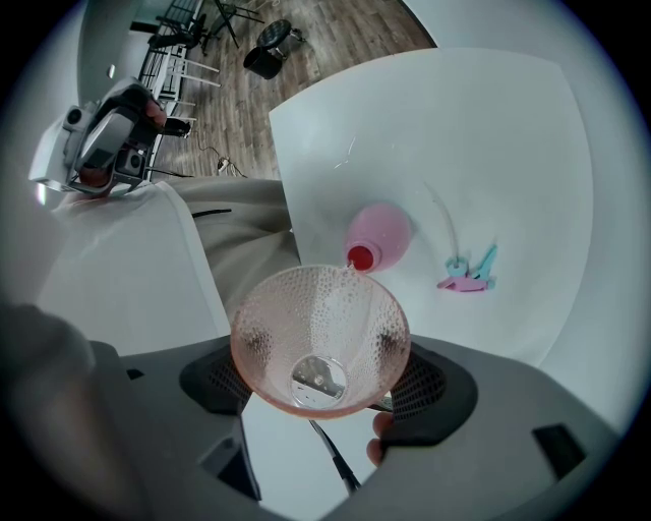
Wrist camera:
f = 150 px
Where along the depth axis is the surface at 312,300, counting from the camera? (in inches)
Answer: Roughly 3.2 inches from the viewpoint.
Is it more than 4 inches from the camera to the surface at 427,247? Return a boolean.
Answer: true
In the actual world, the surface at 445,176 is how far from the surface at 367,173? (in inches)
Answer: It's about 4.6 inches.
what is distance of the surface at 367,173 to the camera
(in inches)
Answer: It's about 8.9 inches away.
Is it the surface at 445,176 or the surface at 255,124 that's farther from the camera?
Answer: That would be the surface at 255,124.
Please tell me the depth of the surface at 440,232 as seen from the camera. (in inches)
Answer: Its depth is about 8.0 inches.
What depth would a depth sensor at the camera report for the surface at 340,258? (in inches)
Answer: The camera is 11.8 inches from the surface at 340,258.
